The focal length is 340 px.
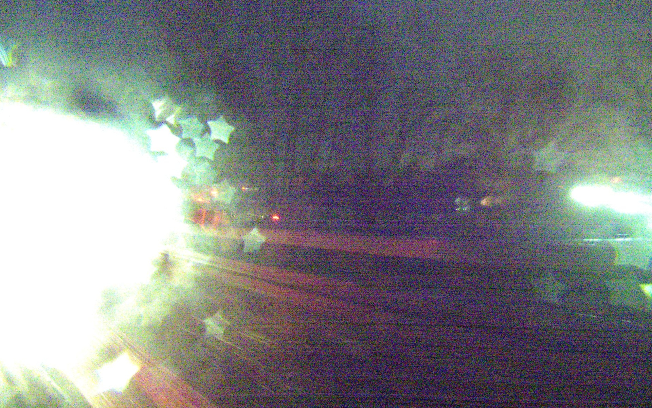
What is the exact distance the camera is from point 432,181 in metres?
21.9

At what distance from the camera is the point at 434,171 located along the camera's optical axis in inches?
856

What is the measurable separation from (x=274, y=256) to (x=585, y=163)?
14.1 m

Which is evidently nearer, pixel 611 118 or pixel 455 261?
pixel 611 118

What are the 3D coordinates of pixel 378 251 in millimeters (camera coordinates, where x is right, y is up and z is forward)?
(4816, -3985, 28381)

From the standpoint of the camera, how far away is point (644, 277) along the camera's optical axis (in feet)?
60.0

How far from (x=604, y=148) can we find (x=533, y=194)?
2818mm

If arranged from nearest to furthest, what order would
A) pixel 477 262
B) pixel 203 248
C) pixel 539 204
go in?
1. pixel 539 204
2. pixel 203 248
3. pixel 477 262

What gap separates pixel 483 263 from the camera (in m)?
22.7

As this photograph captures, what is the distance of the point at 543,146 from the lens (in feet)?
45.2

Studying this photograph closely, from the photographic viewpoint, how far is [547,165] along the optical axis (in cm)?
1444

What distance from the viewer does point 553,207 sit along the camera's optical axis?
14.5 metres

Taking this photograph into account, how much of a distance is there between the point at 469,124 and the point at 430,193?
8.60m

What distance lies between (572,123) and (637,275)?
482 inches

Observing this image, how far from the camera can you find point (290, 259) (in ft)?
54.4

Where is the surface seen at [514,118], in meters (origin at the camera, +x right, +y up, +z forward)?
(7.24, 3.06, 12.68)

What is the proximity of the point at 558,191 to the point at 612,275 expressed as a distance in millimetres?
9160

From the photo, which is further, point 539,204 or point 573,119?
point 539,204

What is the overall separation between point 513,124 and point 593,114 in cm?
319

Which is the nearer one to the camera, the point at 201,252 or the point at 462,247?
the point at 201,252

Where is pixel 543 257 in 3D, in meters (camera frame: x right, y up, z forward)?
(19.53, -4.63, 29.73)

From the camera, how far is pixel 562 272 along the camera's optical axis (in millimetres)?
19189

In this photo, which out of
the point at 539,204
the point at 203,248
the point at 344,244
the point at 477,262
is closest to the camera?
the point at 539,204
